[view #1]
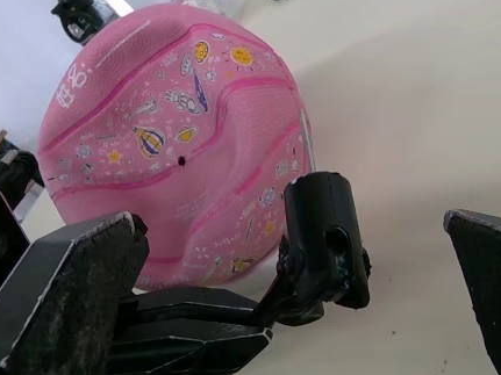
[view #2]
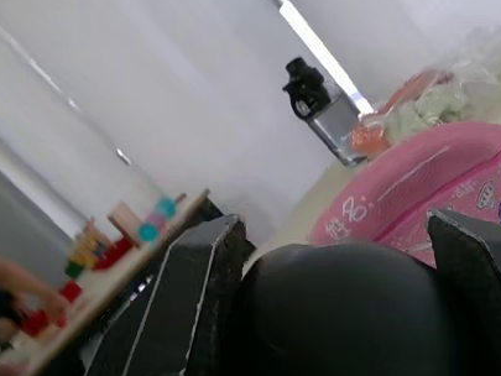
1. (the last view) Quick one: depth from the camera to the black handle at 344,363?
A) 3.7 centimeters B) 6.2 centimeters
B
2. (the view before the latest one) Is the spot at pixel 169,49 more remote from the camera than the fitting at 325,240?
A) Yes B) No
A
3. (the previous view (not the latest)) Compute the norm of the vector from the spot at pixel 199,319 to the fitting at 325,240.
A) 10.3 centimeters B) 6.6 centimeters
B
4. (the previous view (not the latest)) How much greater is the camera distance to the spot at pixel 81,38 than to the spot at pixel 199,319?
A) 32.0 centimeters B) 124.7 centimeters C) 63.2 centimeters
C
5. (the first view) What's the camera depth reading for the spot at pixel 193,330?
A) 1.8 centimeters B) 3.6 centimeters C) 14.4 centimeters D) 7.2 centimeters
C
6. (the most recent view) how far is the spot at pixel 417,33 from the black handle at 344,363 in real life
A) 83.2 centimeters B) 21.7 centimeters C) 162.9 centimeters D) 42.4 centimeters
A
